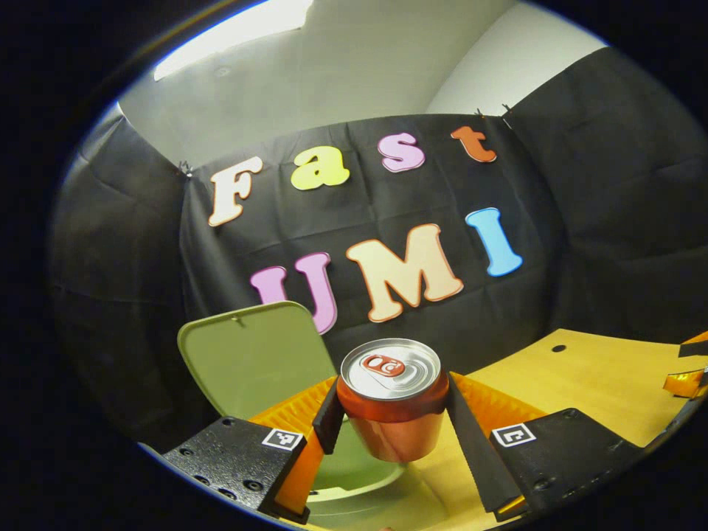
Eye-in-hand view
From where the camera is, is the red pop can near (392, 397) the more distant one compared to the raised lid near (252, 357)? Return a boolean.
false

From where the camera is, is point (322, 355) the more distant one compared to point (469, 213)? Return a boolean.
false

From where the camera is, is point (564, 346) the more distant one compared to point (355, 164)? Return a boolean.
false

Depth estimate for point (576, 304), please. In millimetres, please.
596

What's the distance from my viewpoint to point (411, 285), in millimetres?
702

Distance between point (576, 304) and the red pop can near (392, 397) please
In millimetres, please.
999

